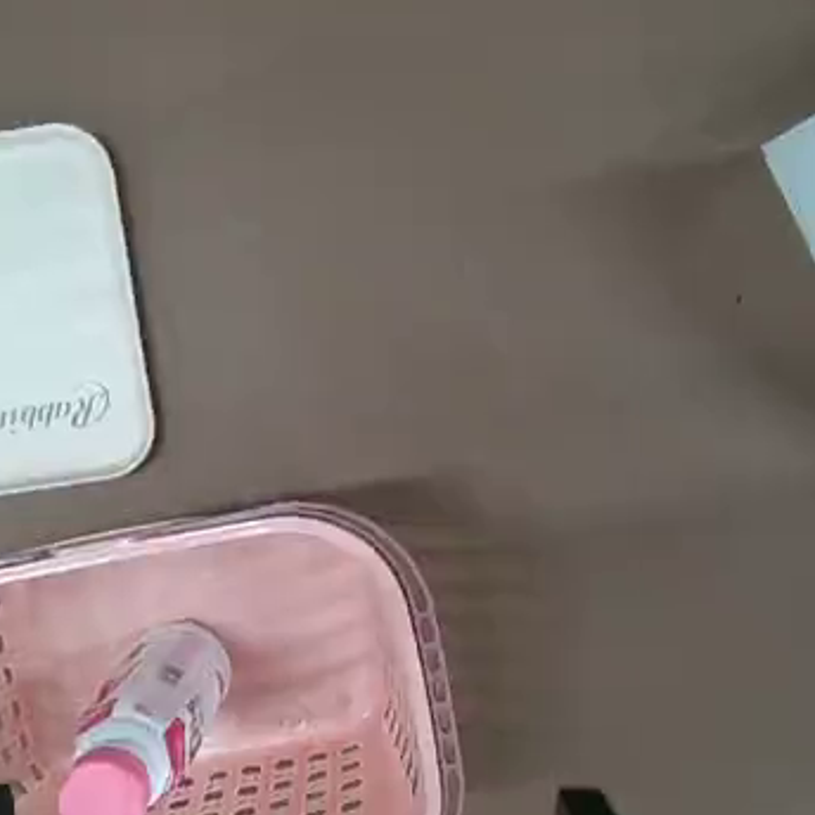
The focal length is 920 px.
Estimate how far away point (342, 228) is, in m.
0.576
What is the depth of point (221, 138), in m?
0.571
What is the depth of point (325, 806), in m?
0.527
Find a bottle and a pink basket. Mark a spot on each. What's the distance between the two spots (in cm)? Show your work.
Bottle: at (159, 702), depth ≈ 46.8 cm
Pink basket: at (318, 799), depth ≈ 53.6 cm
Difference in the image plane ≈ 10.7 cm
Depth difference = 53.6 - 46.8 = 6.8 cm
Distance = √(difference in the image plane² + depth difference²) = √(10.7² + 6.8²) = 12.7 cm
